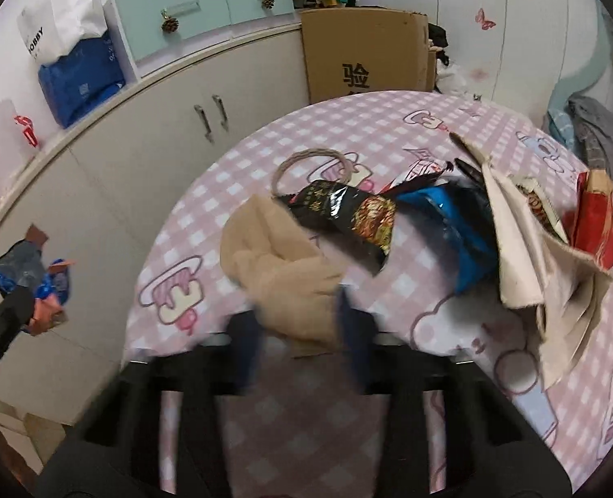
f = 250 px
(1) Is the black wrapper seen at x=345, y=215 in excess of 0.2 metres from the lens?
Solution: no
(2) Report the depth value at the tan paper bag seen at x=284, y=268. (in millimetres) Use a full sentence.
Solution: The tan paper bag seen at x=284, y=268 is at a depth of 120 millimetres.
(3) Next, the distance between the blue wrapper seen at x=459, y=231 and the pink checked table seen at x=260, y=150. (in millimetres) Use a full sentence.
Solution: From the blue wrapper seen at x=459, y=231 to the pink checked table seen at x=260, y=150 it is 189 millimetres.
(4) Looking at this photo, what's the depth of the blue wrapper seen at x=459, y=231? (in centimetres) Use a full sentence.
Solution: From where the picture was taken, the blue wrapper seen at x=459, y=231 is about 11.9 centimetres away.
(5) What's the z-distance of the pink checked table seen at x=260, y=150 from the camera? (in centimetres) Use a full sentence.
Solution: The camera sees the pink checked table seen at x=260, y=150 at a depth of 22.7 centimetres.
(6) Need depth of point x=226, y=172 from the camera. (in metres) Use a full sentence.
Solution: Measured from the camera, point x=226, y=172 is 0.213 metres away.
